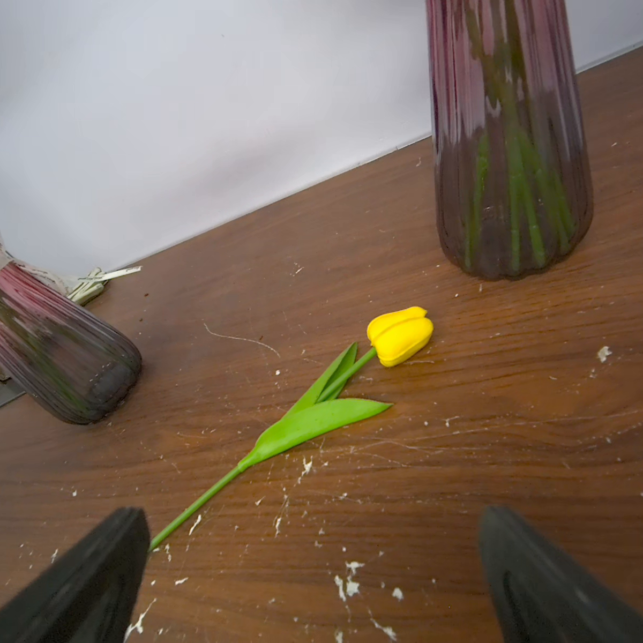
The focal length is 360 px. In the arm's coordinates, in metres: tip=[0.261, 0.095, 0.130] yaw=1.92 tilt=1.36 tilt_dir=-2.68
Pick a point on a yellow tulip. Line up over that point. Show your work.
Yellow tulip: pixel (400, 331)
Spot straight below the gripper: (419, 634)
Gap right in the picture ≈ 0.032 m (measured in the arm's xy plane; from this camera angle, the point appears left of the landing spot)
Gap up in the picture ≈ 0.150 m
Picture right, in the arm's axes = (cos(yaw), sin(yaw)) = (cos(1.92), sin(1.92)) = (-0.342, 0.940)
Picture up, in the arm's axes = (-sin(yaw), cos(yaw)) = (-0.940, -0.342)
Move = gap right × picture right + gap up × picture up = 0.032 × (-0.342, 0.940) + 0.150 × (-0.940, -0.342) = (-0.152, -0.021) m
Goal = tip + move = (0.261, 0.095) + (-0.152, -0.021) = (0.109, 0.074) m
Distance to move = √((-0.152)² + (-0.021)²) = 0.153 m
Lined up before moving (within 0.02 m)? 0.153 ≥ 0.02, so no
